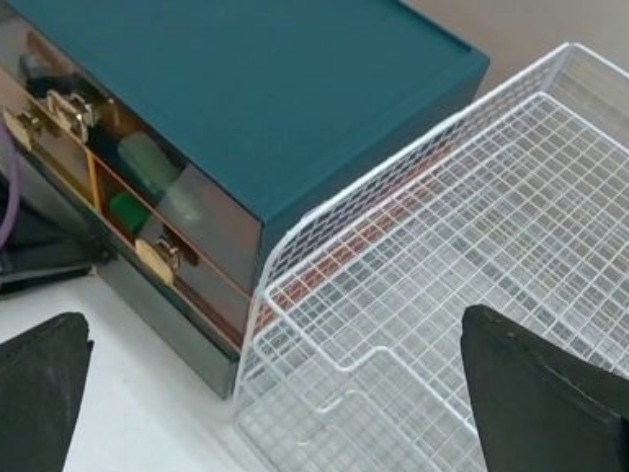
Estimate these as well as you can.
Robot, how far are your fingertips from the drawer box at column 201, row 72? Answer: 11.3 in
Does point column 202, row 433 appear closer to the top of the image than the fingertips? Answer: no
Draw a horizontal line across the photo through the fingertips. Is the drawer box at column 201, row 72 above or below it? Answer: above
